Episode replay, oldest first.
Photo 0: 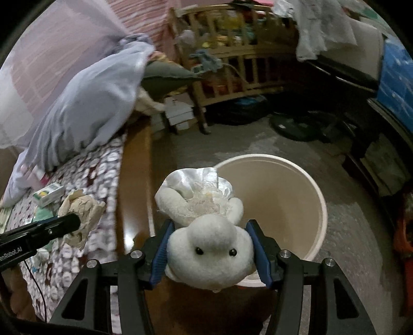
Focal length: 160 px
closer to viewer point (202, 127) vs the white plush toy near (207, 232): white plush toy near (207, 232)
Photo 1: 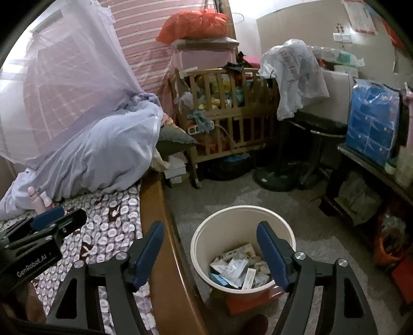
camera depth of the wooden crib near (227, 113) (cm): 98.0
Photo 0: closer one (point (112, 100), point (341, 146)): point (112, 100)
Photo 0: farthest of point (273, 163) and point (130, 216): point (273, 163)
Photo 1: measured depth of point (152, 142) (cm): 45.0
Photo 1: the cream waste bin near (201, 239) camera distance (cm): 42.3
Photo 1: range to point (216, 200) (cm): 106.6
